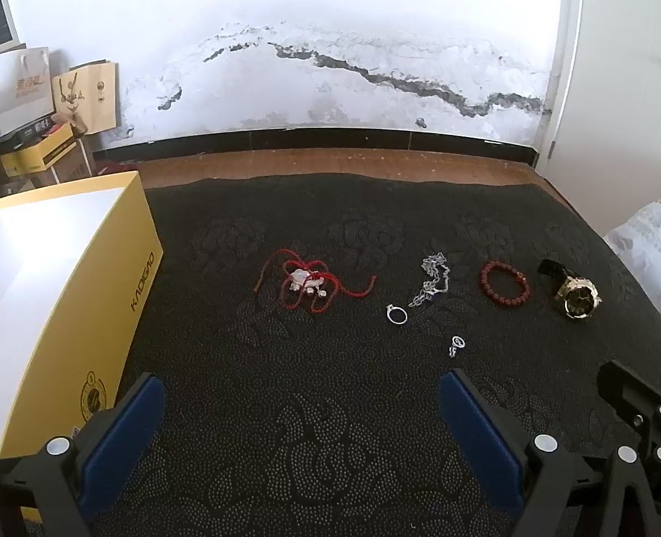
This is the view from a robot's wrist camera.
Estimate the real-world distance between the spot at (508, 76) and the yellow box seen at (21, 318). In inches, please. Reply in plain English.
roughly 80.0 in
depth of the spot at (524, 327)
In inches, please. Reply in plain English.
Its depth is about 12.2 in.
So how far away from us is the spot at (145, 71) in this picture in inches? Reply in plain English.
Depth: 48.0 in.
